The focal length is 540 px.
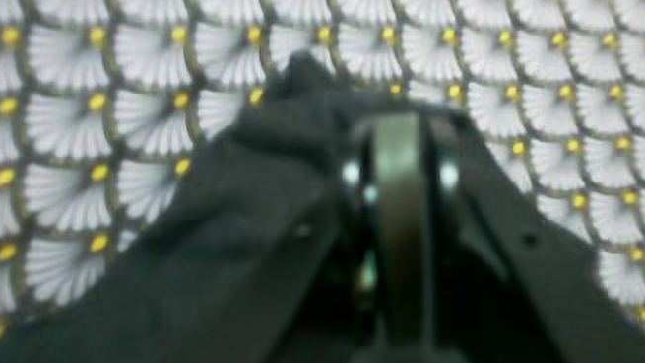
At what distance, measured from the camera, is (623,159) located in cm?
23.2

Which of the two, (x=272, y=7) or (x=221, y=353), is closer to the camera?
(x=221, y=353)

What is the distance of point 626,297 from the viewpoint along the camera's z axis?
22.1cm

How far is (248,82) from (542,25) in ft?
0.446

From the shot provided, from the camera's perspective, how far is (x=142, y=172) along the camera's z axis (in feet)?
0.702

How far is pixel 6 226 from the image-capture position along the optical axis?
0.679 ft

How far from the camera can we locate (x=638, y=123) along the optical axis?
235 millimetres

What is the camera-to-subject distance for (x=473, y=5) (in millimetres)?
239

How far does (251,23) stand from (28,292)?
0.127 m

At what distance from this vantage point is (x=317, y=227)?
9.1 cm

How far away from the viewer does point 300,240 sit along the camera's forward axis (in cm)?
8.9

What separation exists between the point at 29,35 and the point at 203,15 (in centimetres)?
6.1

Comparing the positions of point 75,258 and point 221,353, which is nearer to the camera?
point 221,353

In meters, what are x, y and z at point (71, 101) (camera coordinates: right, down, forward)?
(-0.089, -0.029, 0.216)

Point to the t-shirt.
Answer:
[250, 167]

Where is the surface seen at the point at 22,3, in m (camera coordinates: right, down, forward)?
(-0.107, -0.065, 0.221)

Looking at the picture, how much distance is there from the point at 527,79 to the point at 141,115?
16.2 cm
